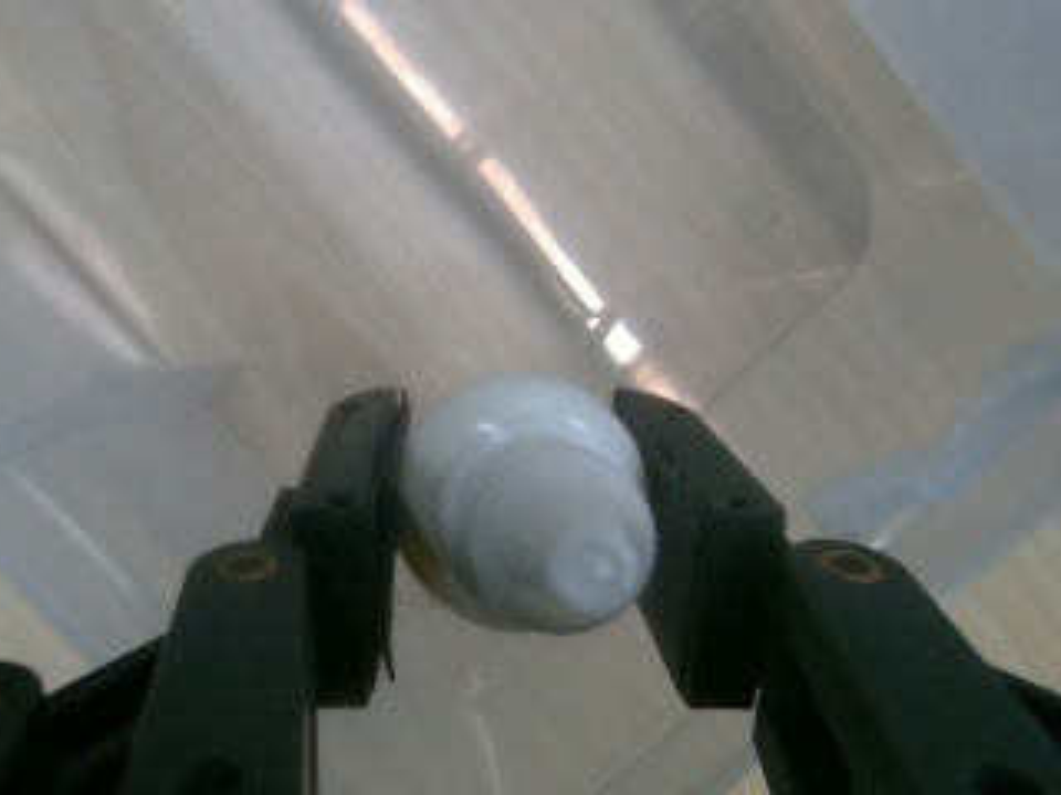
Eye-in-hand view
Prompt: I'd like to know the width of the tube located at (x=532, y=498). (Unit: cm) Return JSON.
Response: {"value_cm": 2.9}

Prompt: Which is at a greater distance from the camera, the tube located at (x=532, y=498) or the bin located at (x=147, y=250)? Return JSON.
Response: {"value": "bin"}

Prompt: How far is it from the bin located at (x=147, y=250) over to the tube located at (x=532, y=498)? (Unit: cm) Return JSON.
Response: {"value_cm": 15.1}

